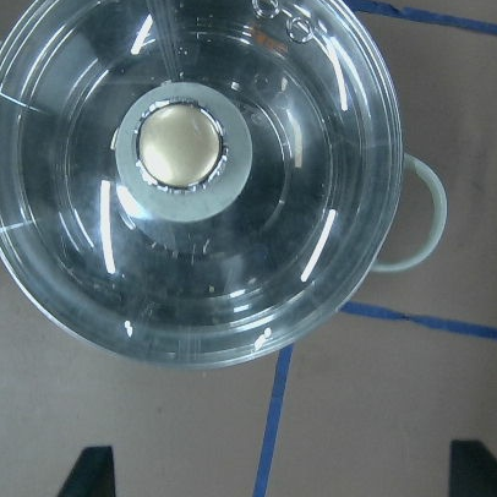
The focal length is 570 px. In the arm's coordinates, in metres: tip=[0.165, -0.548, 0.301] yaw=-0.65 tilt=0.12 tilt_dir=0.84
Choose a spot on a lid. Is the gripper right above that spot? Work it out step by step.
Lid: pixel (189, 142)
Going straight down, the gripper lands at: (256, 356)
Gap right in the picture ≈ -0.031 m
Gap up in the picture ≈ 0.110 m
Picture right, in the arm's axes = (cos(yaw), sin(yaw)) = (cos(-0.65), sin(-0.65)) = (0.796, -0.605)
Picture up, in the arm's axes = (-sin(yaw), cos(yaw)) = (0.605, 0.796)
Move = gap right × picture right + gap up × picture up = -0.031 × (0.796, -0.605) + 0.110 × (0.605, 0.796) = (0.042, 0.106) m
Target = tip + move = (0.165, -0.548) + (0.042, 0.106) = (0.207, -0.442) m
Length of the move = √(0.042² + 0.106²) = 0.114 m
Lined up (within 0.02 m)? 0.114 ≥ 0.02, so no
